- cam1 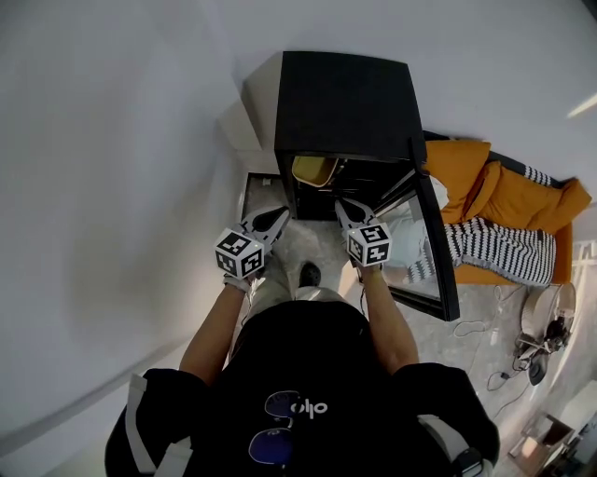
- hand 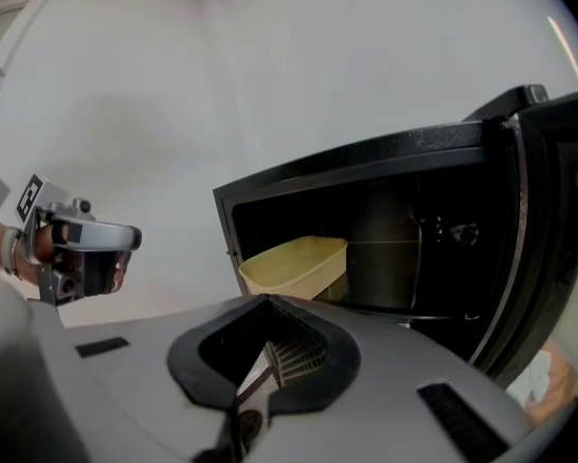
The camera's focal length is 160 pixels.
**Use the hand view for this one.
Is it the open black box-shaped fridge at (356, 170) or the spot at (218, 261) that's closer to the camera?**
The open black box-shaped fridge at (356, 170).

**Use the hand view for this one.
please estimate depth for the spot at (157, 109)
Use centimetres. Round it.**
~36 cm.

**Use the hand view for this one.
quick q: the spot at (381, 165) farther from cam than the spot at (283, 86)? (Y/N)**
N.

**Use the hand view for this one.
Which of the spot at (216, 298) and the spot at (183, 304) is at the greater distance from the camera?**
The spot at (216, 298).

